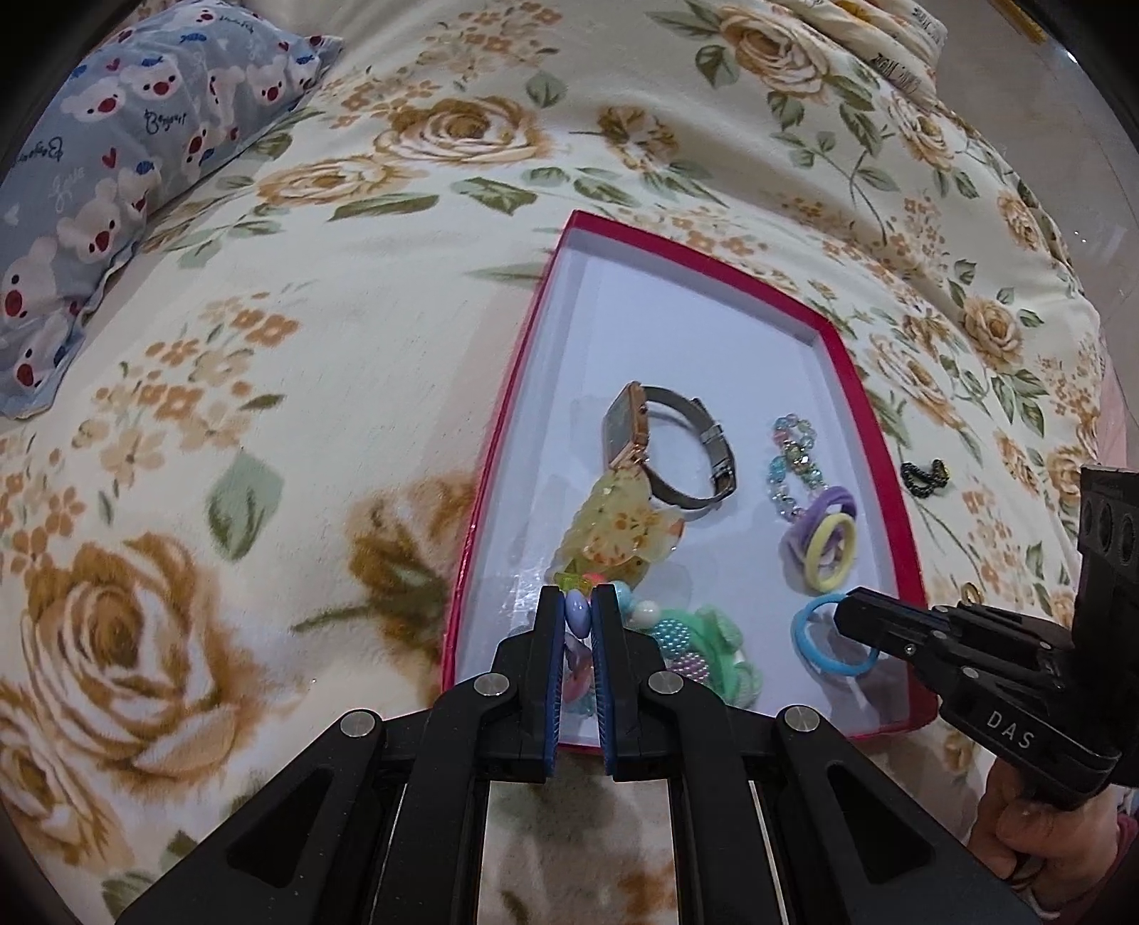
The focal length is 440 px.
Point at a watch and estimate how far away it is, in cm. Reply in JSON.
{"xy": [626, 419], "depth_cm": 17.3}
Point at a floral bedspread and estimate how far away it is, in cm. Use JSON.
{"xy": [235, 509], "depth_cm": 14.6}
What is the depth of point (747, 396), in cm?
23.6
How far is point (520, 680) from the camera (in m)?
0.085
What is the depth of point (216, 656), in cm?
12.0
